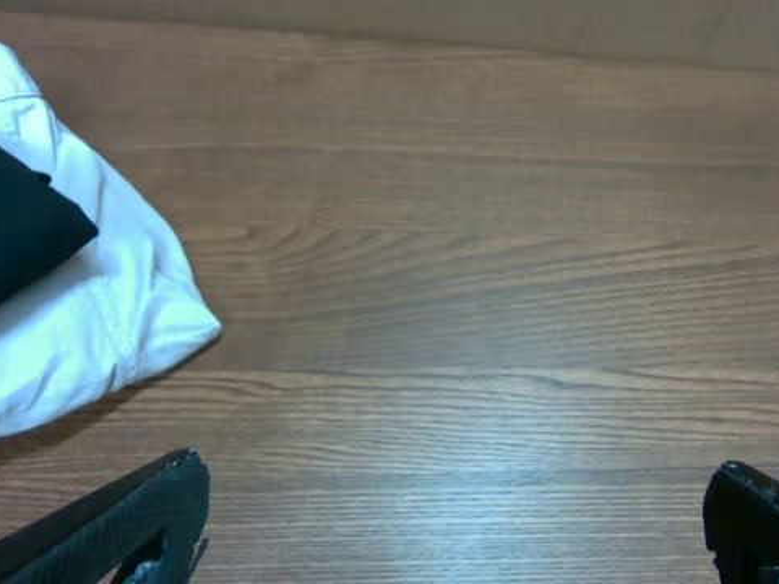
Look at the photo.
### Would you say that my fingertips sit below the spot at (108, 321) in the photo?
Yes

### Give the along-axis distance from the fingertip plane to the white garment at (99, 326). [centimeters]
19.7 cm

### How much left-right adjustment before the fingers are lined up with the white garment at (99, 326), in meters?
Left: 0.213 m

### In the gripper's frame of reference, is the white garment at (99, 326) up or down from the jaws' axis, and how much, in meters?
Down: 0.081 m

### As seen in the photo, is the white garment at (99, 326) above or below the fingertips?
Above

